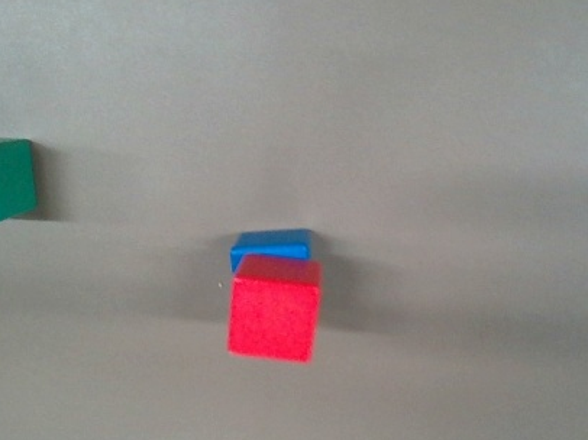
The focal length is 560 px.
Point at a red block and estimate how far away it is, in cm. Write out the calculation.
Pixel: (277, 290)
Endpoints: (268, 356), (280, 258)
Size in the image = √((280 - 268)² + (356 - 258)²) = 99 px
True size ≈ 6.1 cm
Depth = focal length · true size / size in the image = 560 · 6.1 / 99 = 34.5 cm
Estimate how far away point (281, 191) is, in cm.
39.5
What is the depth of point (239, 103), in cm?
37.7
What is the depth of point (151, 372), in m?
0.444
